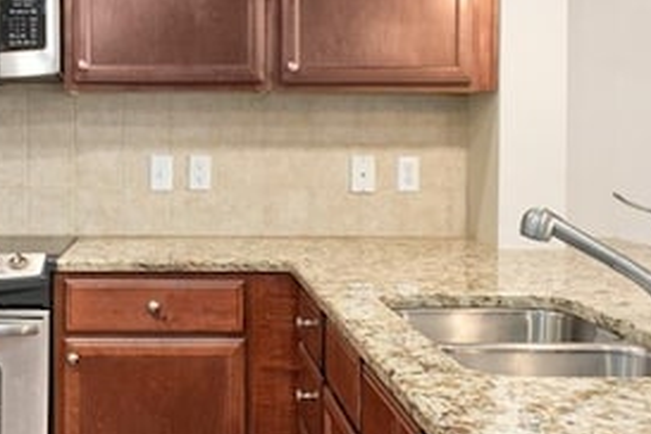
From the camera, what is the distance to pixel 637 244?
10.4ft

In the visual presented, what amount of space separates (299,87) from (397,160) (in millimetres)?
491

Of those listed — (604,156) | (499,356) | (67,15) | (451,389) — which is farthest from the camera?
(604,156)

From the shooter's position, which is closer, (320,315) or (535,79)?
(320,315)

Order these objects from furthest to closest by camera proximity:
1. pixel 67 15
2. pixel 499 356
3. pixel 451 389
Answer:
pixel 67 15
pixel 499 356
pixel 451 389

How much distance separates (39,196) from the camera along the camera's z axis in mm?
3087

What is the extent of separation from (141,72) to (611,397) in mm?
1786

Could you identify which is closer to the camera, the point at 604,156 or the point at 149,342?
the point at 149,342

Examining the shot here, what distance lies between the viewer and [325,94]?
9.81ft

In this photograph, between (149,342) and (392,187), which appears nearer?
(149,342)

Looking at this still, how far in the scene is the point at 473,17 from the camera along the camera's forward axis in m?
2.90

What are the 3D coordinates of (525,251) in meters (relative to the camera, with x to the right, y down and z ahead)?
(0.55, 0.09, 2.94)

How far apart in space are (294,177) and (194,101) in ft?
1.30

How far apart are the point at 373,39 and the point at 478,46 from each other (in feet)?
0.99

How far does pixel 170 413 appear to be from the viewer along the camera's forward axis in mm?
2660

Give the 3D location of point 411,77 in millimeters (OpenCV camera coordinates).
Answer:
(240, -399, 2898)

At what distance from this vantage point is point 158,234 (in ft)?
10.3

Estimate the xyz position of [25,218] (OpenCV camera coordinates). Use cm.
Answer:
(-94, 1, 309)

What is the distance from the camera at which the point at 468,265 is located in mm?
2636

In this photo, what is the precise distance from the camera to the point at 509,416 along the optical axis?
4.12 feet

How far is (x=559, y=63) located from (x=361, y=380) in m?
1.49

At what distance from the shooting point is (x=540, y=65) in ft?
9.70

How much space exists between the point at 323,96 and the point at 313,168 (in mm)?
227
